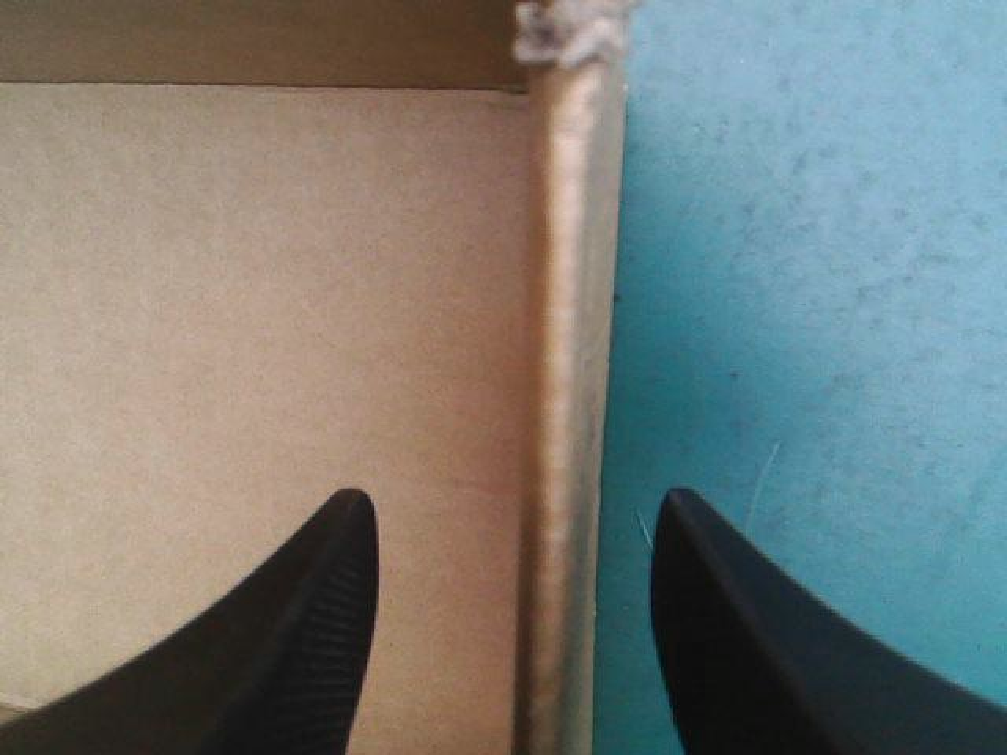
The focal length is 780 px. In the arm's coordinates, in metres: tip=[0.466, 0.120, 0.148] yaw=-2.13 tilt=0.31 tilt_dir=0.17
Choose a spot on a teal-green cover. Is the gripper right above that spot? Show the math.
Teal-green cover: at (809, 346)
Where the gripper would land: (563, 444)
Error right in the picture ≈ 0.053 m
Error up in the picture ≈ 0.026 m
Picture right, in the arm's axes = (cos(yaw), sin(yaw)) = (cos(-2.13), sin(-2.13)) = (-0.531, -0.848)
Picture up, in the arm's axes = (-sin(yaw), cos(yaw)) = (0.848, -0.531)
Move = error right × picture right + error up × picture up = 0.053 × (-0.531, -0.848) + 0.026 × (0.848, -0.531) = (-0.006, -0.059) m
New position = tip + move = (0.466, 0.120) + (-0.006, -0.059) = (0.460, 0.061) m
Length of the move = √((-0.006)² + (-0.059)²) = 0.059 m
Lined up (within 0.02 m)? 0.059 ≥ 0.02, so no
